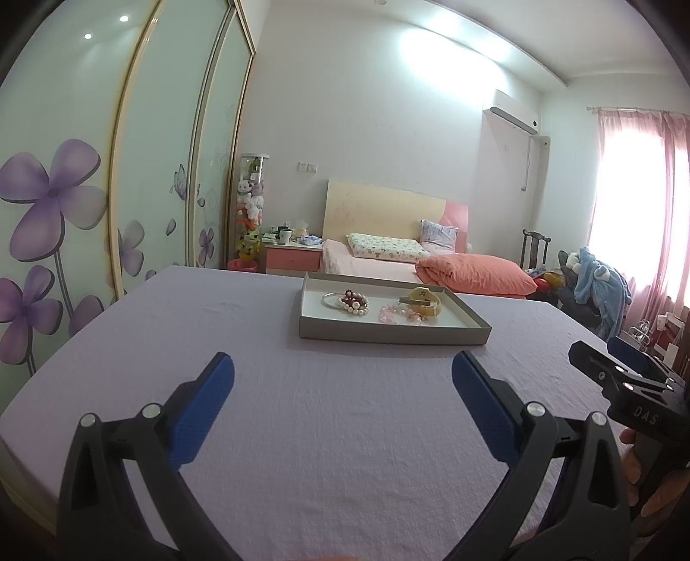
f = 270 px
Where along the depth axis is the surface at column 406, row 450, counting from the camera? 0.21 m.
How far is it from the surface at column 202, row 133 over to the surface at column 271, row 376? 1.56 m.
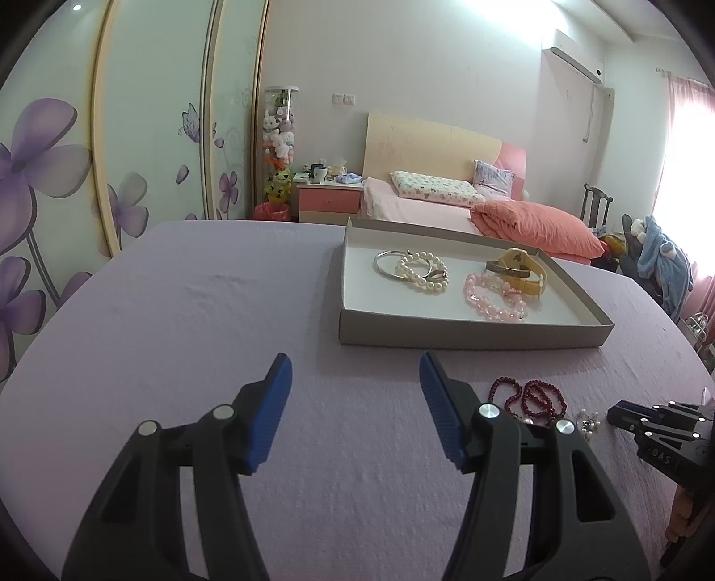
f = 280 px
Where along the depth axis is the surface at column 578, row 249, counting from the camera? 1.08 m.
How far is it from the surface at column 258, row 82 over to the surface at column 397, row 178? 1.34 m.
